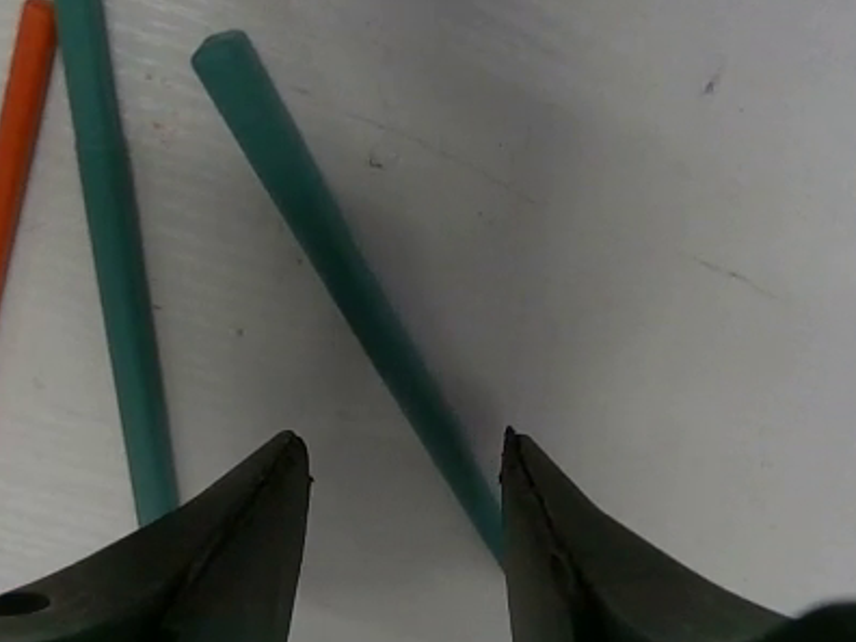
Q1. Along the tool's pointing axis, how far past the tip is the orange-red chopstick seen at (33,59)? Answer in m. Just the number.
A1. 0.020

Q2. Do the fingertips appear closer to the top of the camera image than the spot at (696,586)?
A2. Yes

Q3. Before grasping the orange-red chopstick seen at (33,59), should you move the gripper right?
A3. No

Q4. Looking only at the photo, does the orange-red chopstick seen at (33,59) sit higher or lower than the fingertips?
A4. Higher

